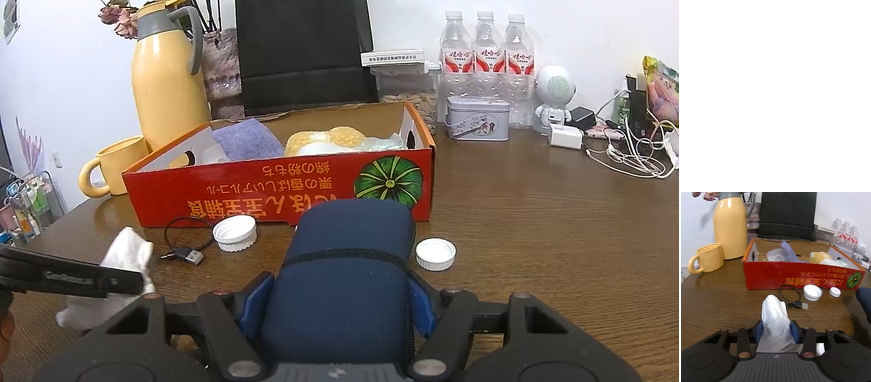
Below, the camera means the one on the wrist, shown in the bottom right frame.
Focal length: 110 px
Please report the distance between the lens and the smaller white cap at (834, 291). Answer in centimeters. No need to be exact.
I'd estimate 24 centimeters.
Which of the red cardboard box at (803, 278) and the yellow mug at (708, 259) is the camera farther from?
That's the yellow mug.
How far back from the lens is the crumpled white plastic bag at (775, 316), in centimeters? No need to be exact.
14 centimeters.
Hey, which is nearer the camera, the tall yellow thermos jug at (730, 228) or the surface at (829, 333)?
The surface at (829, 333), I think.
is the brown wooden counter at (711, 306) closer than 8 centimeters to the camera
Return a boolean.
false
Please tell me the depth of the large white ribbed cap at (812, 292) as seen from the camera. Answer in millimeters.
Roughly 223 millimeters from the viewpoint.
